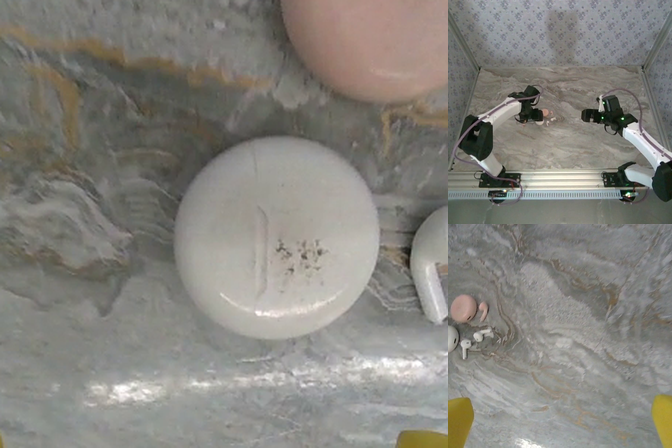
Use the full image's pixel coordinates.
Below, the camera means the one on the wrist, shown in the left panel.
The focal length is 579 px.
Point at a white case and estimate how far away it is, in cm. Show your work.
Position in the image: (277, 237)
Endpoints: (173, 238), (380, 238)
Size in the image = 380 - 173 = 207 px
True size ~ 4.8 cm
Distance = focal length * true size / size in the image = 579 * 4.8 / 207 = 13.4 cm
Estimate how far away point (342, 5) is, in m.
0.118
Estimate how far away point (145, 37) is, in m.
0.136
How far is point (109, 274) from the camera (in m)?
0.151
